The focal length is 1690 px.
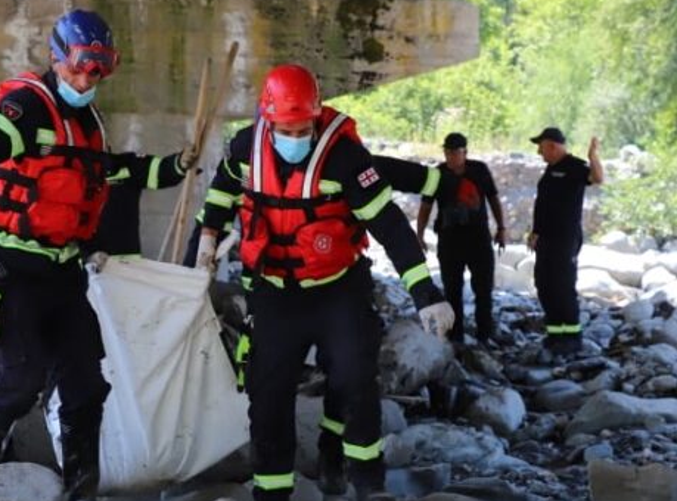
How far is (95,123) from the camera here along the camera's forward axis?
6.30m

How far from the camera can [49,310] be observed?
6.23m

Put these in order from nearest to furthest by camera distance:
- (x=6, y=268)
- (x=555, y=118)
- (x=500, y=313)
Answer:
(x=6, y=268), (x=500, y=313), (x=555, y=118)

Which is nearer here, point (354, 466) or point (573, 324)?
point (354, 466)

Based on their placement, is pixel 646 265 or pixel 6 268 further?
pixel 646 265

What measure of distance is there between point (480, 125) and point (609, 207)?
44.9 ft

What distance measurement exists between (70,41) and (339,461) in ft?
8.02

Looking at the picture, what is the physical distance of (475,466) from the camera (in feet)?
29.2

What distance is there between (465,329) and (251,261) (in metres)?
7.09

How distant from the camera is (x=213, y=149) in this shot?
12371 mm

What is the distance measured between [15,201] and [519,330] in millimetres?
8328

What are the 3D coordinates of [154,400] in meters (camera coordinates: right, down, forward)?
(-0.76, 0.62, 6.95)

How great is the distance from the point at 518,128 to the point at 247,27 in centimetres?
2484

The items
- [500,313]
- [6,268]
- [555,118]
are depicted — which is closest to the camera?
[6,268]

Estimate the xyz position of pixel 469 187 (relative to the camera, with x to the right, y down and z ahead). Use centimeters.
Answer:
(95, -46, 1236)

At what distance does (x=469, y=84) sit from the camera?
37.3 m

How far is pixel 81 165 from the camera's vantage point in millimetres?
6179

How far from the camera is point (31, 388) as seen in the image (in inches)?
243

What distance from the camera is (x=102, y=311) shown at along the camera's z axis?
6.90 m

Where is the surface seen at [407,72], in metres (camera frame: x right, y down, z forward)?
(0.52, -1.34, 12.74)

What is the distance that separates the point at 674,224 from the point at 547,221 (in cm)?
996

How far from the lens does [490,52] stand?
41.9 meters
